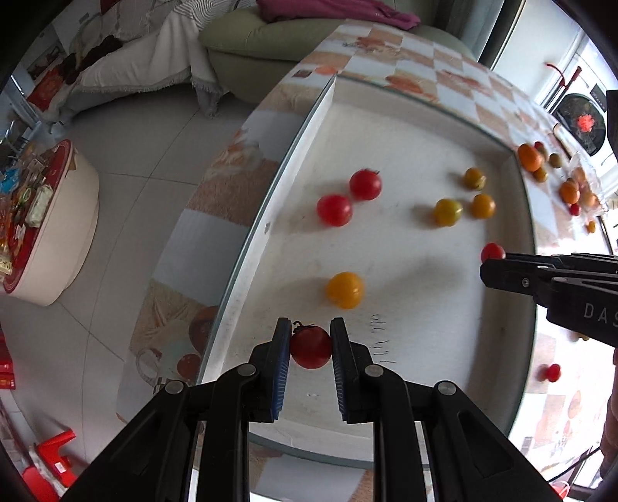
Operator: Which has the lower depth value, the spot at (264, 405) or the spot at (174, 346)?
Robot: spot at (264, 405)
Operator: Which has the lower depth value, the spot at (466, 251) or the spot at (177, 401)?
Robot: spot at (177, 401)
Operator: Estimate the camera's range to the spot at (302, 203). Use cm.
Robot: 16.7
Operator: Say the depth of the spot at (442, 368). Use cm.
Robot: 13.4
Operator: If I'm looking through this camera, how far away is the spot at (265, 269)? Use cm.
Robot: 15.3
Operator: Measure how far the spot at (442, 368) and the spot at (177, 401) are from each other. Use cm.
Robot: 15.6
